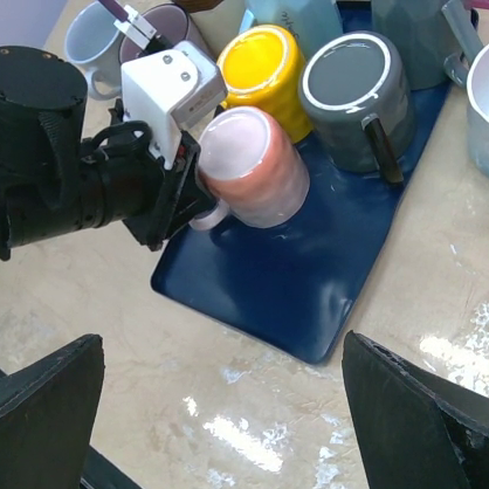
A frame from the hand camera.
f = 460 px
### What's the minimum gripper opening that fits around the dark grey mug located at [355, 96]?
approximately 8.2 centimetres

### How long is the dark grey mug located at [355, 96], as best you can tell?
approximately 11.6 centimetres

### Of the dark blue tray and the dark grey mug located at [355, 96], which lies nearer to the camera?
the dark grey mug

